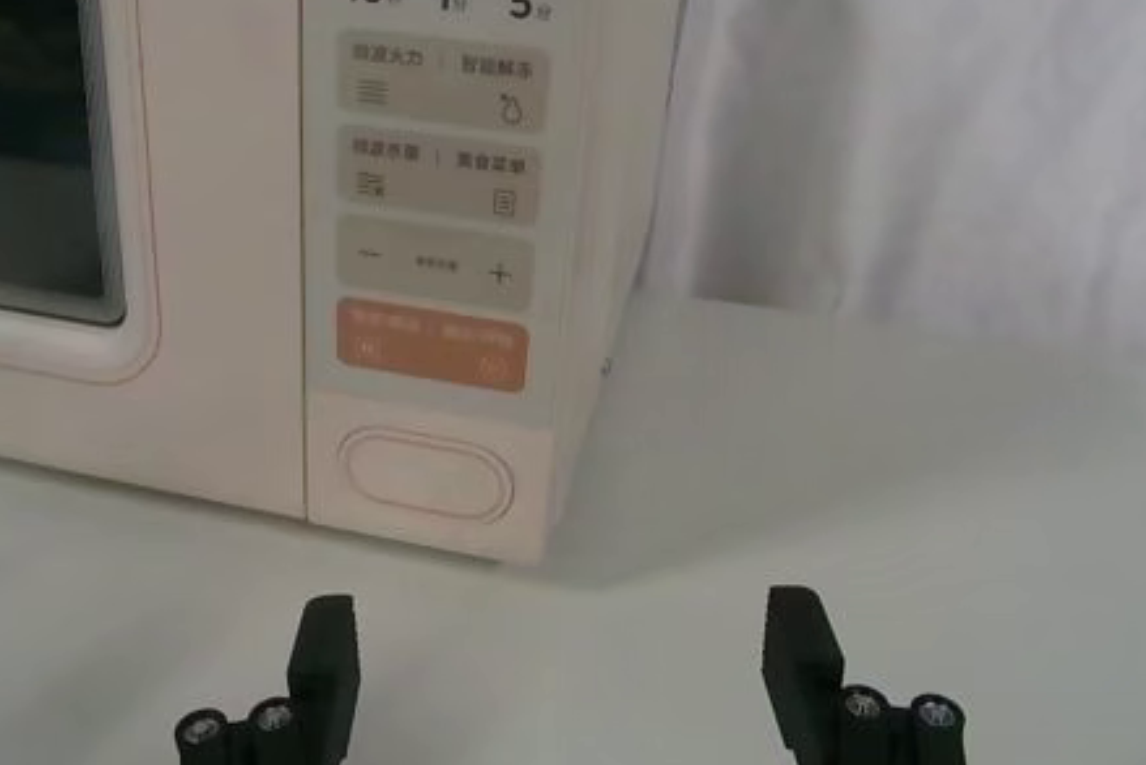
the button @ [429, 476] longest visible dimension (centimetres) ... 5.6
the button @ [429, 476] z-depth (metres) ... 0.325
